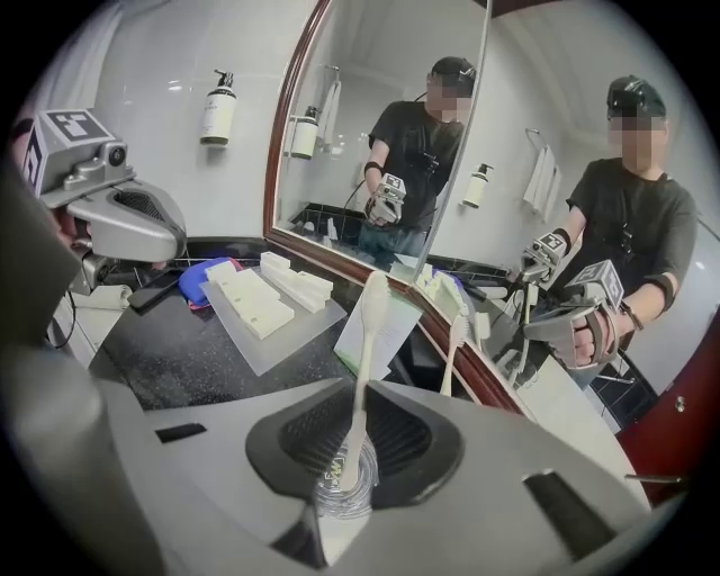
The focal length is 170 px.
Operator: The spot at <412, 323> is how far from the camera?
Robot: It's roughly 0.206 metres from the lens.
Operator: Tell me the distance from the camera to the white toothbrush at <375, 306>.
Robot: The camera is 0.121 metres from the white toothbrush at <375, 306>.
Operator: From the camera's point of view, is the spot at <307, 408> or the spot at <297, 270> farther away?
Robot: I'd go with the spot at <297, 270>.
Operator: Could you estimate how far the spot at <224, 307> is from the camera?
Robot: I'd estimate 0.243 metres.
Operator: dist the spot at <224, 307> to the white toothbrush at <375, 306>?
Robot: It's about 0.274 metres.
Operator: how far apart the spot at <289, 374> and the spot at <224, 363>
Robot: approx 0.108 metres
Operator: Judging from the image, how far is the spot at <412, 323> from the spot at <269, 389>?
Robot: It comes to 0.219 metres.
